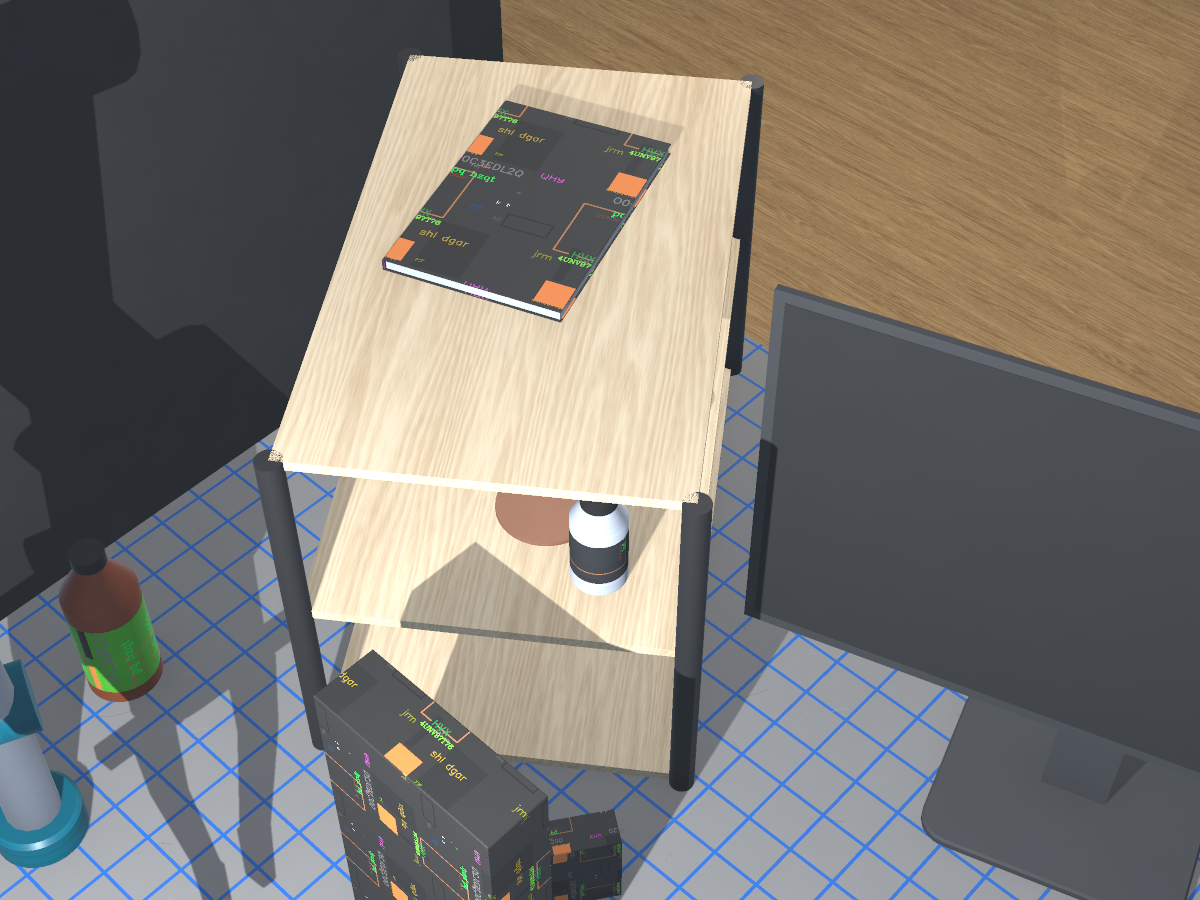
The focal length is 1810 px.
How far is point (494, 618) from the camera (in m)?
1.43
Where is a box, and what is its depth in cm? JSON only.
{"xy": [586, 857], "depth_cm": 141.8}
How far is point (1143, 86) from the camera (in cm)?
331.0
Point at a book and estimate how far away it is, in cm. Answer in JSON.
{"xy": [529, 210], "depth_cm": 148.3}
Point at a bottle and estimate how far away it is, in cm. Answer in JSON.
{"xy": [598, 546], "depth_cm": 140.4}
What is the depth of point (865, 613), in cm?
146.9
